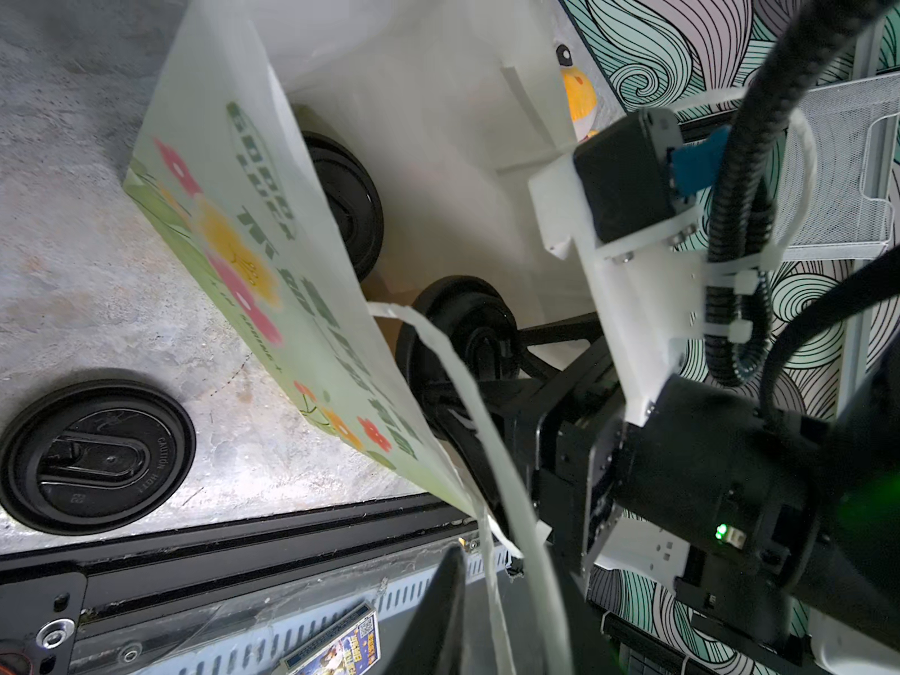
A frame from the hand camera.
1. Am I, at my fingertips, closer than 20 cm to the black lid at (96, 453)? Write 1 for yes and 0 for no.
0
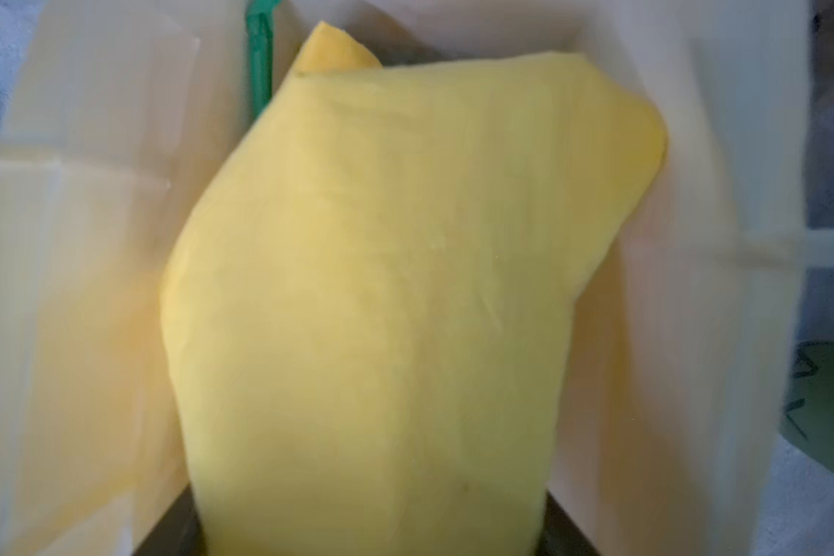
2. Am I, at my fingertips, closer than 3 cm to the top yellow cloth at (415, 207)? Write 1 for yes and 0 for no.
0
